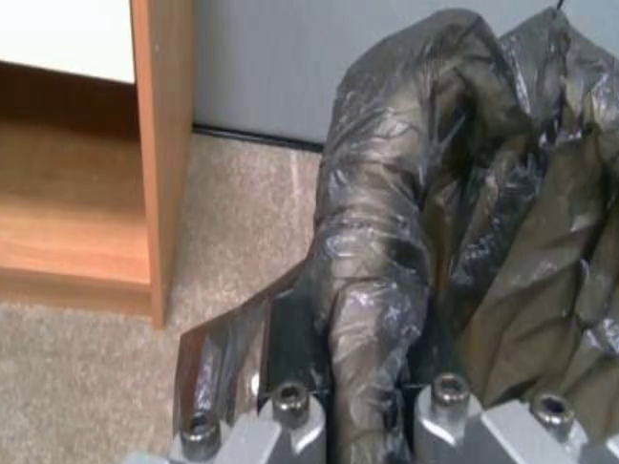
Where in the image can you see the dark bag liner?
(381, 305)

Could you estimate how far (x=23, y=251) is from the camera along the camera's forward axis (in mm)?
569

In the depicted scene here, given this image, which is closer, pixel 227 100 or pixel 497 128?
pixel 497 128

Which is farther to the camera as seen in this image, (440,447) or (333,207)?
(333,207)

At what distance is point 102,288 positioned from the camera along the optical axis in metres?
0.607

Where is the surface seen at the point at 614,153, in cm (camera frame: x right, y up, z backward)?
(10.3, 2.0, -16.1)

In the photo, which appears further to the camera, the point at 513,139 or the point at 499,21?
the point at 499,21

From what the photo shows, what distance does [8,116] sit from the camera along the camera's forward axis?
681 millimetres

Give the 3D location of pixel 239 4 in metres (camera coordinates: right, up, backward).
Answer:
(-0.104, 0.252, -0.713)

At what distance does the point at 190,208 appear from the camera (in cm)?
74.1

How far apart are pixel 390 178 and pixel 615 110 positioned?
0.281ft

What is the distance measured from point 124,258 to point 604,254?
0.543 meters

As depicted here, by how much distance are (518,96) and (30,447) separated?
559 millimetres

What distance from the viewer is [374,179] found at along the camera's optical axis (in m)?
0.135

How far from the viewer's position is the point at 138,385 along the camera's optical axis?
57.3cm

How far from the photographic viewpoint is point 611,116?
0.160 m

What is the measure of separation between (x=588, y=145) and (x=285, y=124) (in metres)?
0.709

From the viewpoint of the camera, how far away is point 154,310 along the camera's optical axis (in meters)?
0.591
